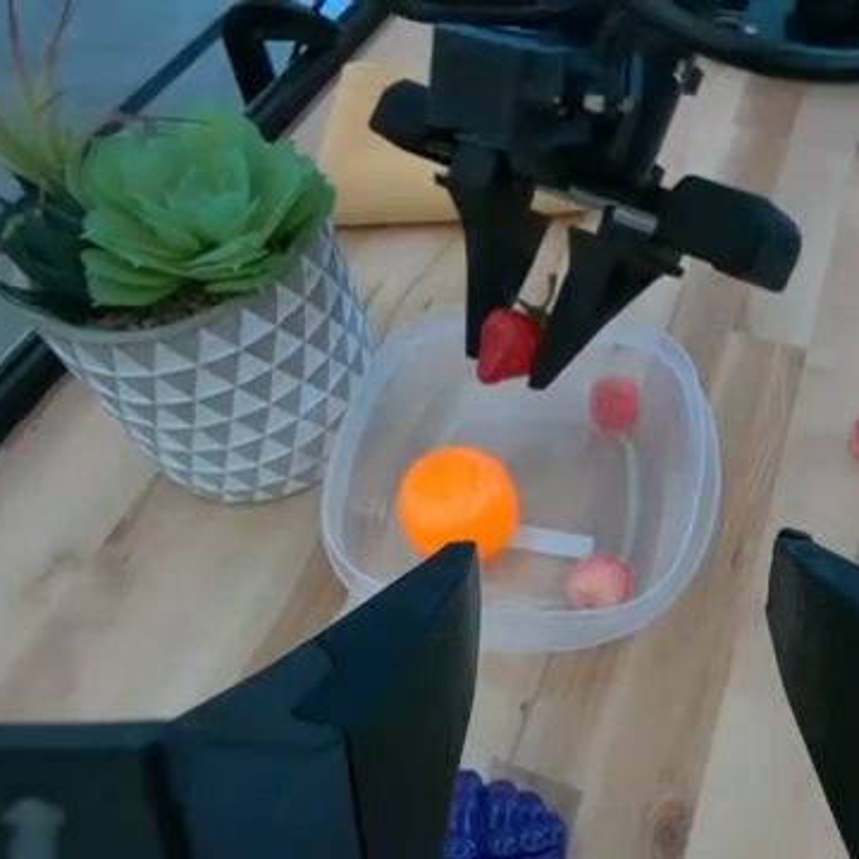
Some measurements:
Placing a thin print of this photo face down on a lightbox and looking down through the paper, which side would the potted plant appear on: right or left? Return JSON. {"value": "right"}
Which sideways error, right or left from the camera's view, does the gripper have when the potted plant is the reference? Return JSON. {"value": "right"}
Is the pixel column number of the white pot at [204, 371] higher than that of the image's centre column? Return JSON. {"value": "no"}
